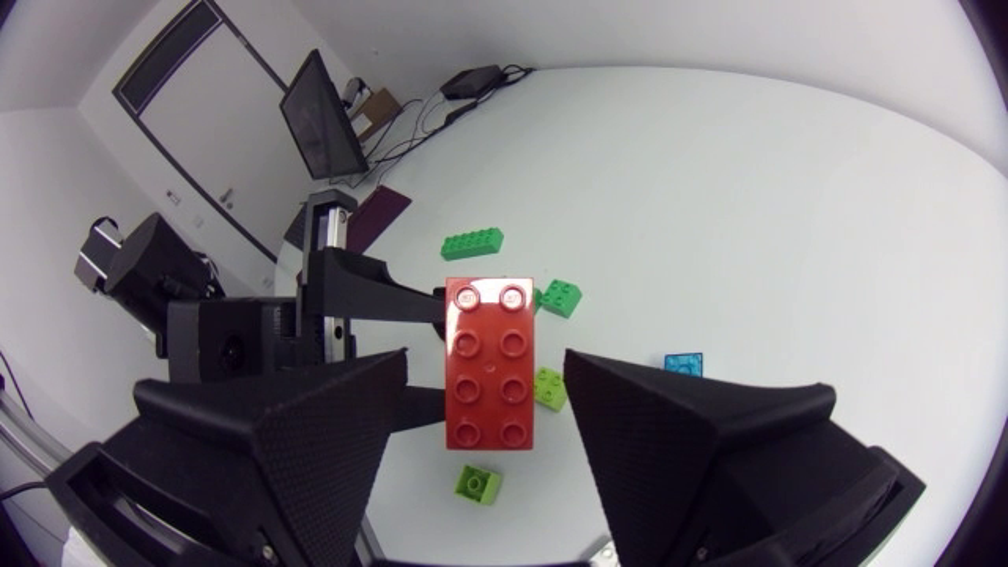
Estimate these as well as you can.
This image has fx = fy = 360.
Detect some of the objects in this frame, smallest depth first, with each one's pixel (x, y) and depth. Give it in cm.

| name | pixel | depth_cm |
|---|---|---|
| blue toy brick | [690, 364] | 23.1 |
| green toy brick | [479, 485] | 27.4 |
| green toy brick | [548, 385] | 30.6 |
| green toy brick | [561, 298] | 36.0 |
| green toy brick | [485, 241] | 48.8 |
| black computer monitor | [314, 114] | 94.9 |
| brown cardboard box | [380, 107] | 211.3 |

